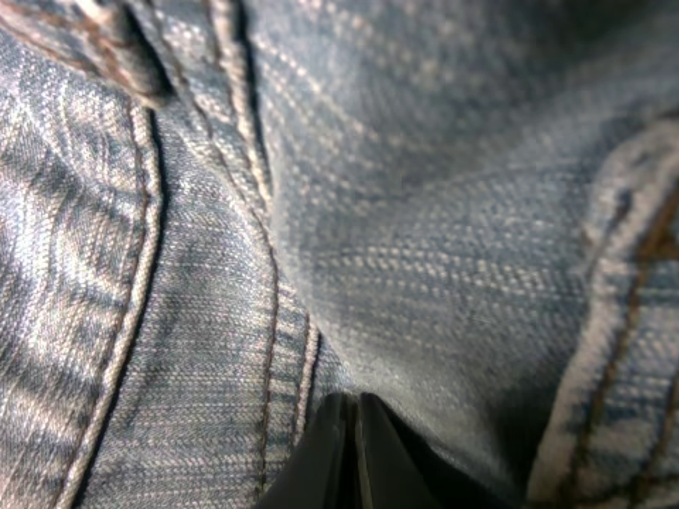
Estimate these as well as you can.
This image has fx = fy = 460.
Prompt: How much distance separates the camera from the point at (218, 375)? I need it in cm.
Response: Its depth is about 11.3 cm.

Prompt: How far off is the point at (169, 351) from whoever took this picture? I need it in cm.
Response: The depth is 11.5 cm.

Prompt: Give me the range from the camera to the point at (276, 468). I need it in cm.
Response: Somewhere near 10.9 cm.

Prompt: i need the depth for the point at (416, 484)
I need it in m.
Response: Approximately 0.060 m.

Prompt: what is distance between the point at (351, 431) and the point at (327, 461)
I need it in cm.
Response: roughly 2.3 cm

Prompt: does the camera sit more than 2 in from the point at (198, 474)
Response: Yes

